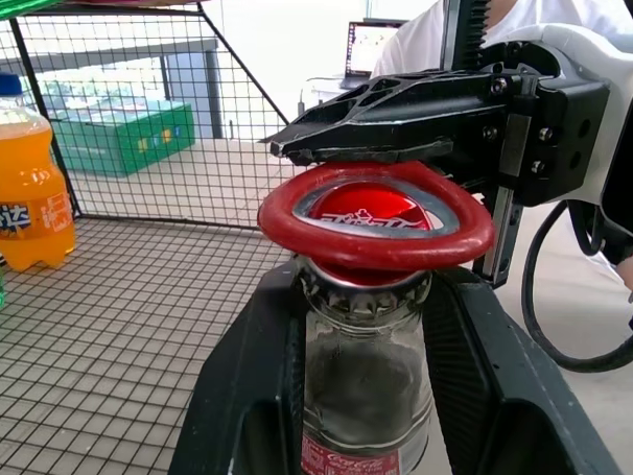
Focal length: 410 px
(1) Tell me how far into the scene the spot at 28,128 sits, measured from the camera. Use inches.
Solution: It's 13.0 inches away.
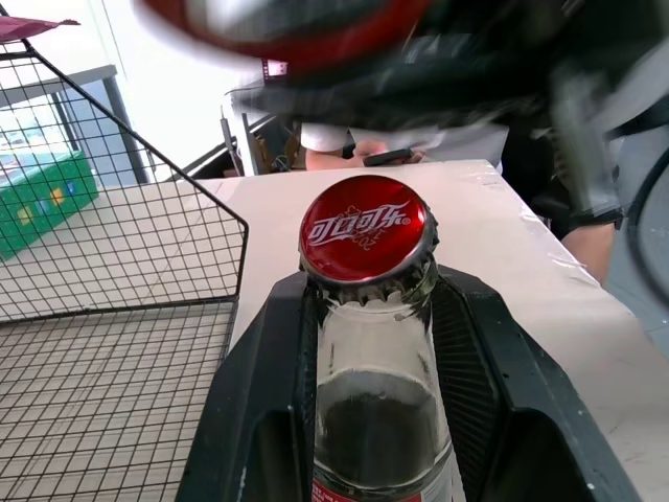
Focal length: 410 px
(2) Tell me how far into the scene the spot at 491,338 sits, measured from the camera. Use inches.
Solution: It's 2.6 inches away.
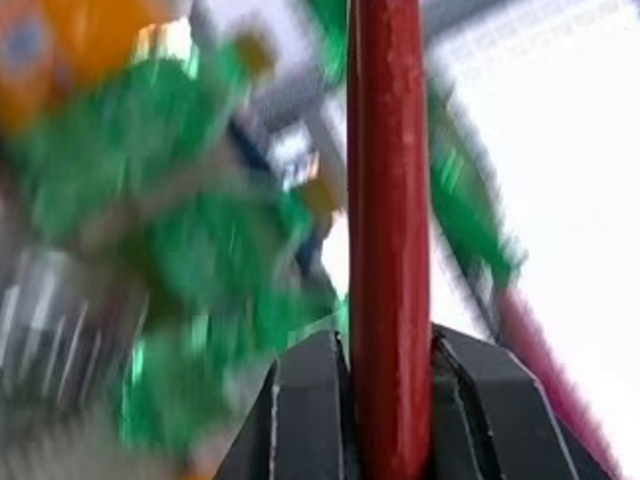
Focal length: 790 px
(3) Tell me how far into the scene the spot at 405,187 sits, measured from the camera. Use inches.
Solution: It's 2.9 inches away.
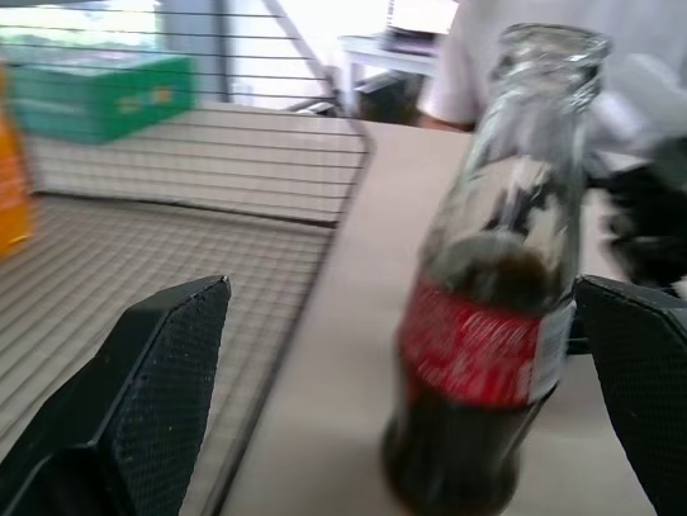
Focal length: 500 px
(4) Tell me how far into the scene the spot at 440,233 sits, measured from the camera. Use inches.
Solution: It's 6.0 inches away.
